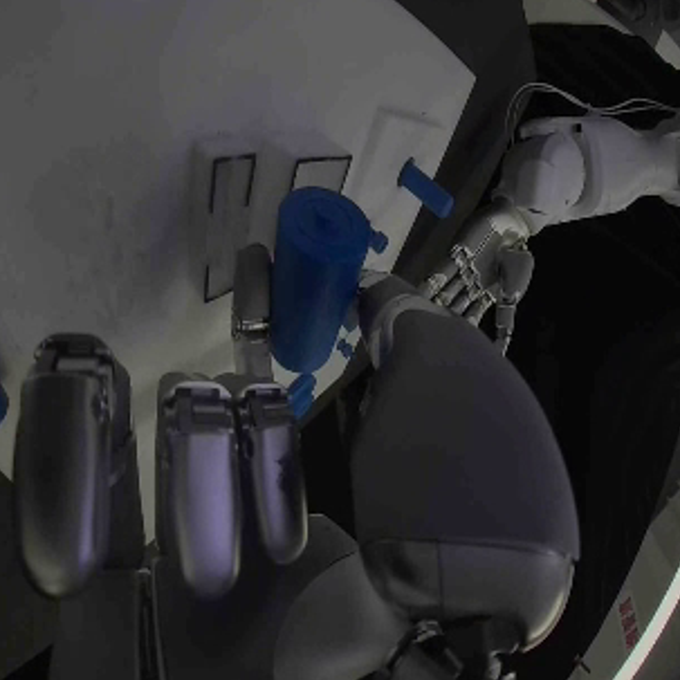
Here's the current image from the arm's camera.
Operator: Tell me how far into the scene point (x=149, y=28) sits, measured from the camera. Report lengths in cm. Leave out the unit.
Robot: 5.6
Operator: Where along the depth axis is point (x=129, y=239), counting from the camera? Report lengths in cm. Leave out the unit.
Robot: 9.0
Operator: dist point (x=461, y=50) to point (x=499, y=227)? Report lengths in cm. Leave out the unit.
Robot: 19.1
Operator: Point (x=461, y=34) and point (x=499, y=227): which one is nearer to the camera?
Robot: point (x=461, y=34)
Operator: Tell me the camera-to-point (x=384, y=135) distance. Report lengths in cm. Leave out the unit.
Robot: 17.3
